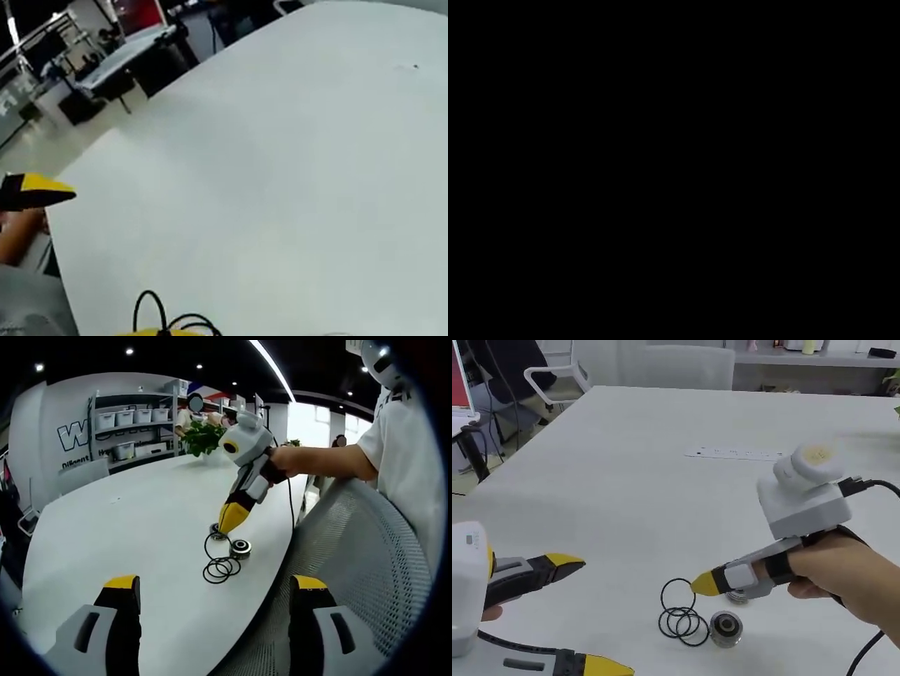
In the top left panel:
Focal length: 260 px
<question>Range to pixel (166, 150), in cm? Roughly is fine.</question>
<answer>around 37 cm</answer>
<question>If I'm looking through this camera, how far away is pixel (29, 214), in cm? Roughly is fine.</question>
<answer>around 58 cm</answer>
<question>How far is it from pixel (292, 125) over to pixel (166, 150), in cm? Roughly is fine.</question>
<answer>around 18 cm</answer>
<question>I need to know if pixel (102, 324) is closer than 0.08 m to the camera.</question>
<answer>no</answer>
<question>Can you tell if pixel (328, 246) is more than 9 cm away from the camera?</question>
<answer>yes</answer>
